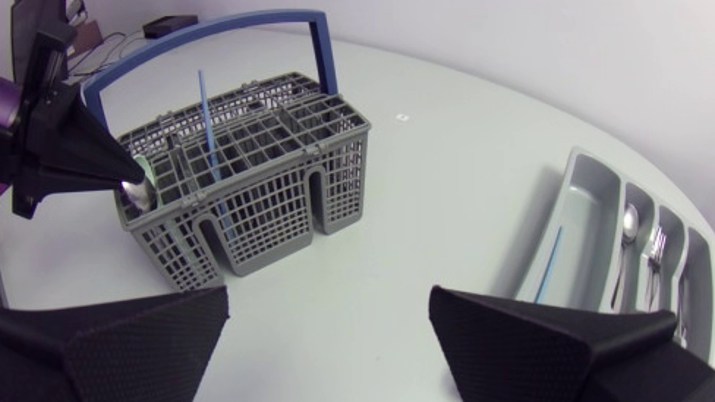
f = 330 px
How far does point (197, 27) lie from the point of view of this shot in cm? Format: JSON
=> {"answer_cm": 20.7}
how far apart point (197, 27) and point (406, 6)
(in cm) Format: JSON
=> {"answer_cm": 58.7}
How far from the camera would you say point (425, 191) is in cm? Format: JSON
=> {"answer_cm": 40.0}
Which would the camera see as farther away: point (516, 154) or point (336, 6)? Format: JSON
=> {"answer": "point (336, 6)"}
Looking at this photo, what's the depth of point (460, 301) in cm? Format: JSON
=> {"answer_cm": 8.3}
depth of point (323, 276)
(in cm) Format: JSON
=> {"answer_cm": 31.4}
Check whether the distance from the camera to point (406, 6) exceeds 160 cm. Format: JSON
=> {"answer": false}
